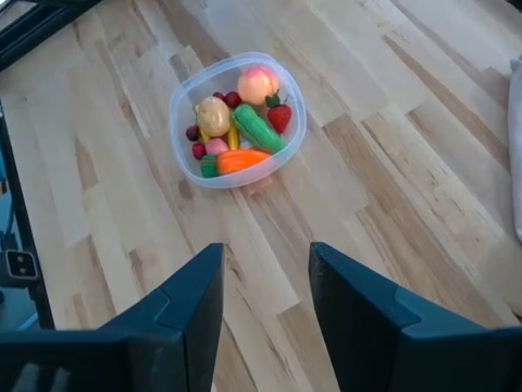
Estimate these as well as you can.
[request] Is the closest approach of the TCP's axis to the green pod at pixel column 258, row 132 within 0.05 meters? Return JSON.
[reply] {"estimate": true}
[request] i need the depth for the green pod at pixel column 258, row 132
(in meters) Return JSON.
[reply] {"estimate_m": 0.446}
